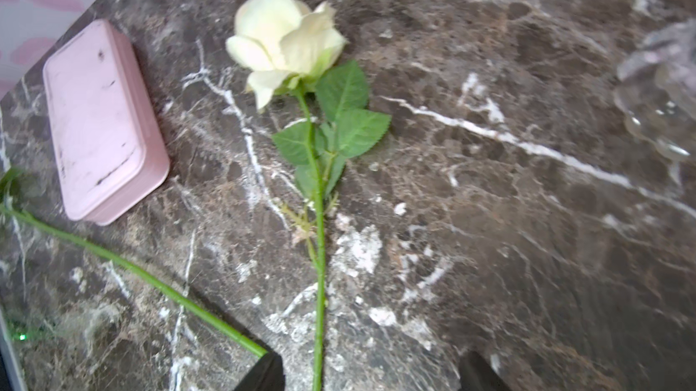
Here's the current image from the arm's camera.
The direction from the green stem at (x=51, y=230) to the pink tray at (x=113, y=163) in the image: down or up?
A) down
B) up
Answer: B
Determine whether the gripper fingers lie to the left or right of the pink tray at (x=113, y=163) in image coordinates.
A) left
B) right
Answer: B
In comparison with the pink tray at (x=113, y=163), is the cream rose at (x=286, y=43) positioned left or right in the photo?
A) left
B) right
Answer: B
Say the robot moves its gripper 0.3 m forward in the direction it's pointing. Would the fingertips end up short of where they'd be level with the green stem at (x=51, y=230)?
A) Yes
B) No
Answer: B
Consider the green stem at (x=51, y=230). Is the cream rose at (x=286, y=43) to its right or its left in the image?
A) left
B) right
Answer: B
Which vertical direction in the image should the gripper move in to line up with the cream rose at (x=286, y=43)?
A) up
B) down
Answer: A
